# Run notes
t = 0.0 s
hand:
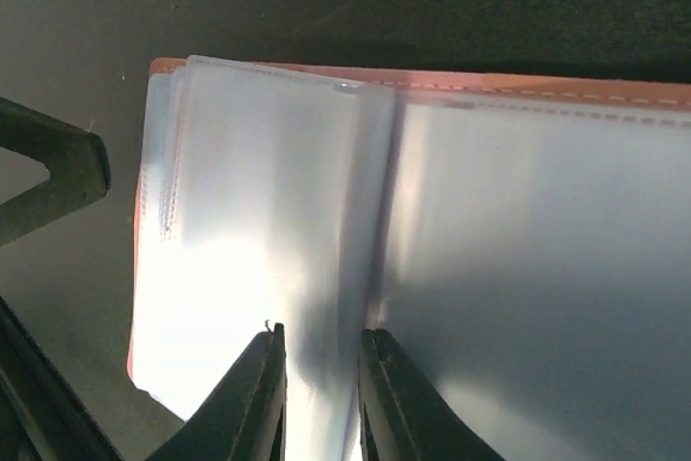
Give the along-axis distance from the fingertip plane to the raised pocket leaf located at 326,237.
7 mm
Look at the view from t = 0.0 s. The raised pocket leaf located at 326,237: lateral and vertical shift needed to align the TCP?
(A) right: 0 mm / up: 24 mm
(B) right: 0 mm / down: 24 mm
A
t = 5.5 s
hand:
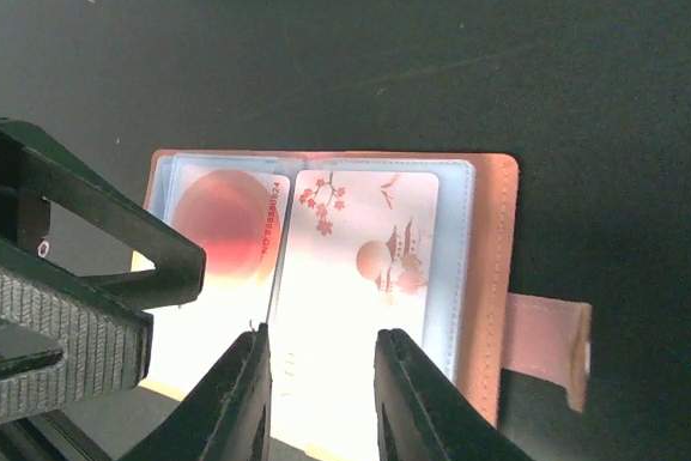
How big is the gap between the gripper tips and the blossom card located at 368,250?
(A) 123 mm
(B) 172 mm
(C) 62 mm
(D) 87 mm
C
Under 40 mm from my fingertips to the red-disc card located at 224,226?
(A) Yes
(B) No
B
